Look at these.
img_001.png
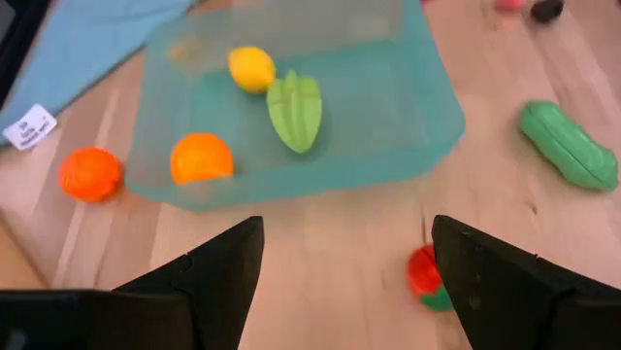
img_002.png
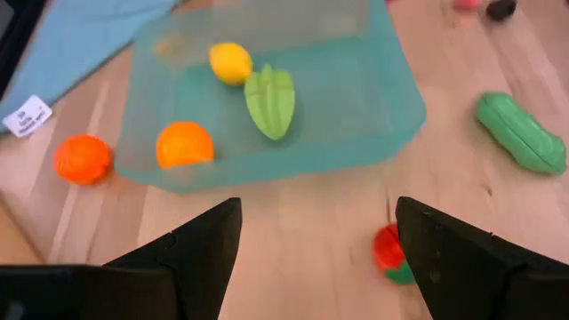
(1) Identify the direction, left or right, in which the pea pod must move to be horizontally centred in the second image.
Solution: Left
